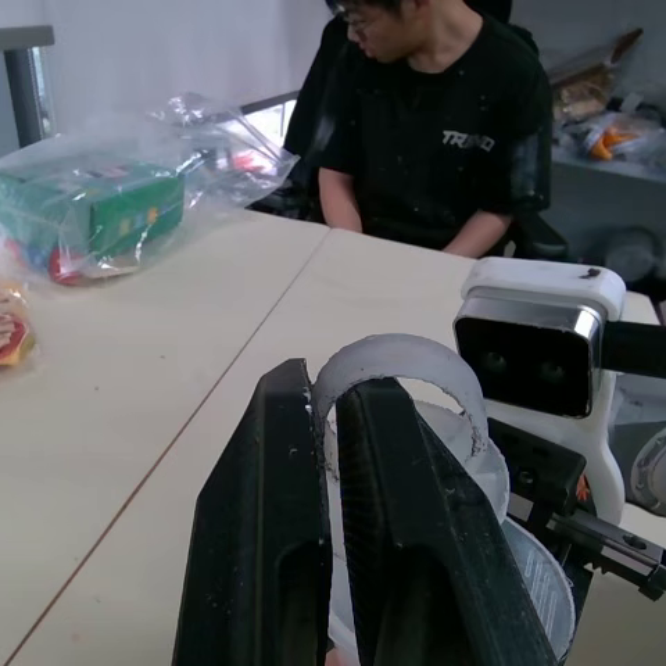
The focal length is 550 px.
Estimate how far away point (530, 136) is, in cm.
95.8
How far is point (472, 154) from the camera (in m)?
0.99
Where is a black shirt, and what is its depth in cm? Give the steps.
Position in the image: (437, 149)
Edges: (350, 174), (549, 100)
Size in the image = √((549 - 350)² + (174 - 100)²) = 212 px
Physical size ≈ 37.6 cm
Distance from the camera = focal length × physical size / size in the image = 550 × 37.6 / 212 = 97.5 cm
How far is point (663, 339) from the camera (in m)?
0.15
